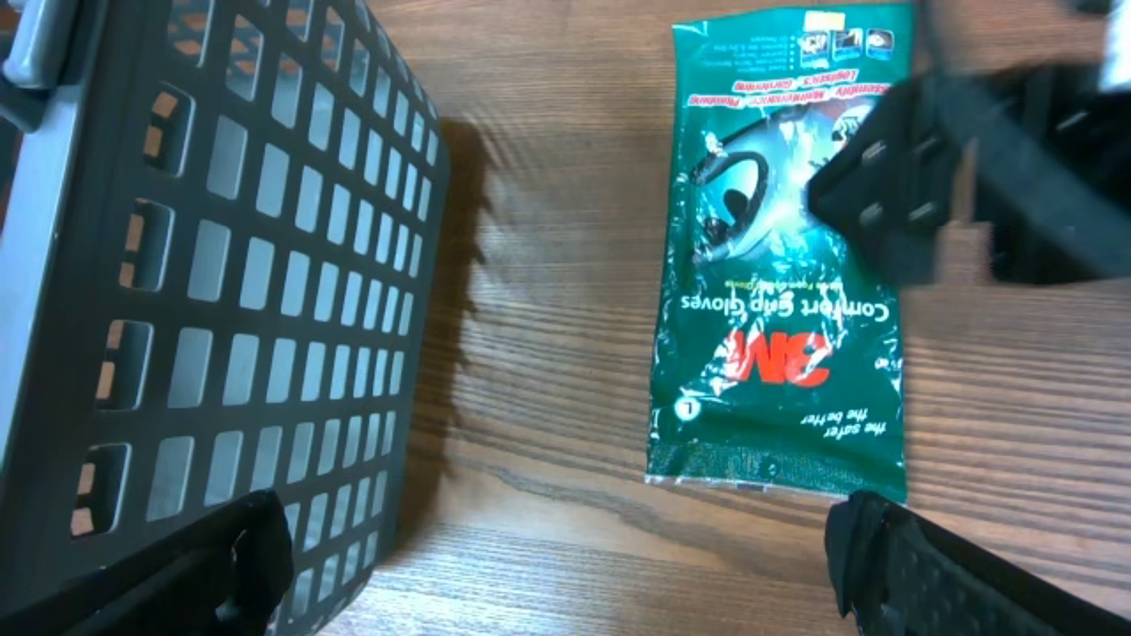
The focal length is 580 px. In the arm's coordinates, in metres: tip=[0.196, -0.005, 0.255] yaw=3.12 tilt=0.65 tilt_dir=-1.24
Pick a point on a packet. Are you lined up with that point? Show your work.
Packet: pixel (780, 345)
Where the gripper would land if lowered straight down: (671, 437)
Error right in the image ≈ 0.064 m
Error up in the image ≈ 0.053 m
Image right, in the arm's axes = (cos(yaw), sin(yaw)) = (cos(3.12), sin(3.12)) = (-1.000, 0.022)
Image up, in the arm's axes = (-sin(yaw), cos(yaw)) = (-0.022, -1.000)
Move = error right × image right + error up × image up = 0.064 × (-1.000, 0.022) + 0.053 × (-0.022, -1.000) = (-0.065, -0.052) m
New position = tip + move = (0.196, -0.005) + (-0.065, -0.052) = (0.131, -0.057) m
Distance to move = √((-0.065)² + (-0.052)²) = 0.083 m
Lined up (within 0.02 m)? 0.083 ≥ 0.02, so no
